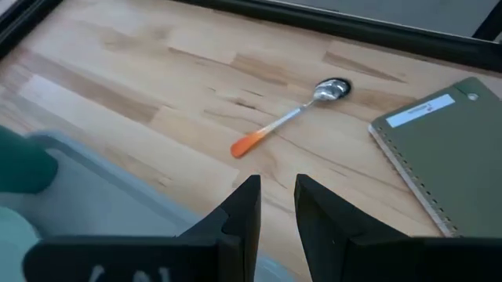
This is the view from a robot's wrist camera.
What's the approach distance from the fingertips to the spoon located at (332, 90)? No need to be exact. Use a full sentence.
Along where the gripper points, the separation between its tips and the spoon is 215 millimeters.
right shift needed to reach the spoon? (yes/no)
Yes
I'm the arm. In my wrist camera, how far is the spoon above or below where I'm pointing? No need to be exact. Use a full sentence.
Seen from the wrist camera, the spoon sits off the gripper axis vertically, at 7 millimeters up.
